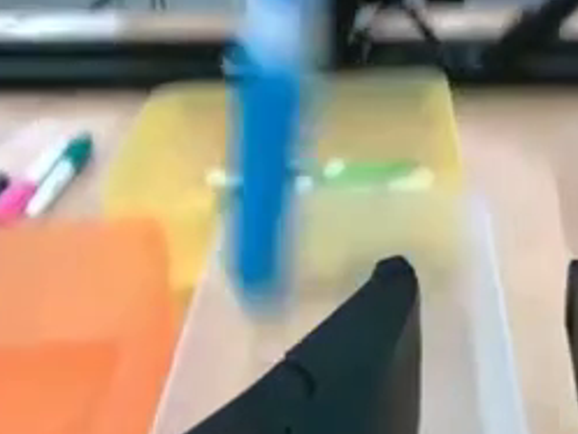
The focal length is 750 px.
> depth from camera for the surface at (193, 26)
72.7 cm
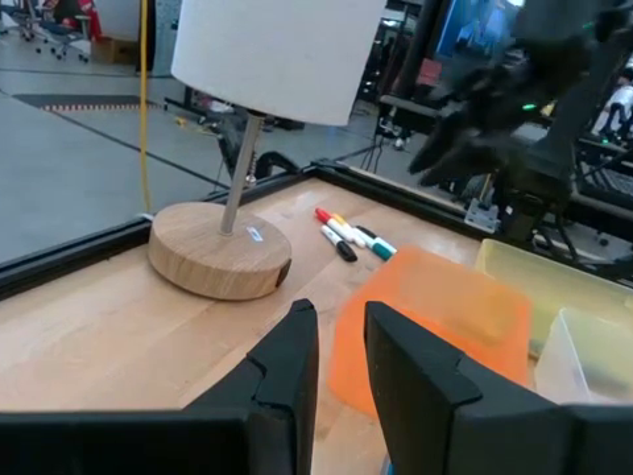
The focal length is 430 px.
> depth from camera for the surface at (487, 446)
5.0 cm
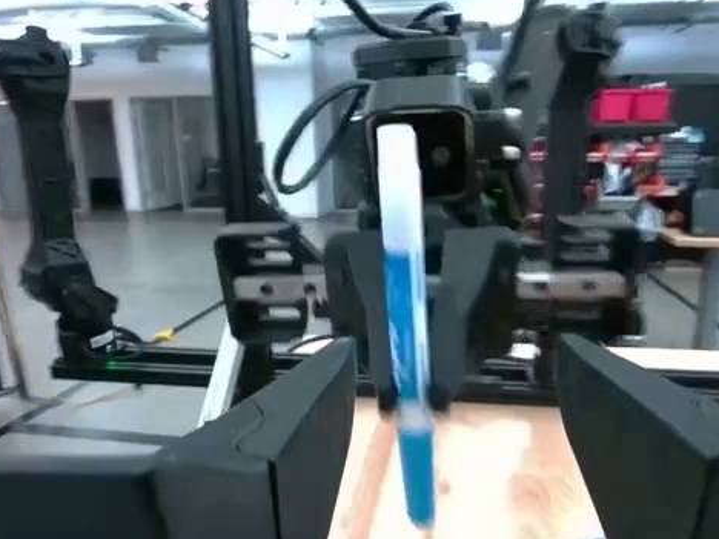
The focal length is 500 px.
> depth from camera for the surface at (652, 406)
6.8 cm
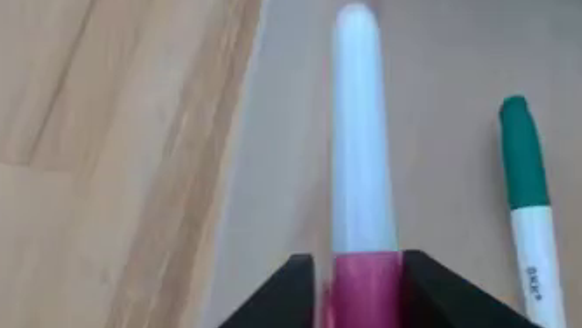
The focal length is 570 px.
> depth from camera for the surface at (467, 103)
20.2 cm
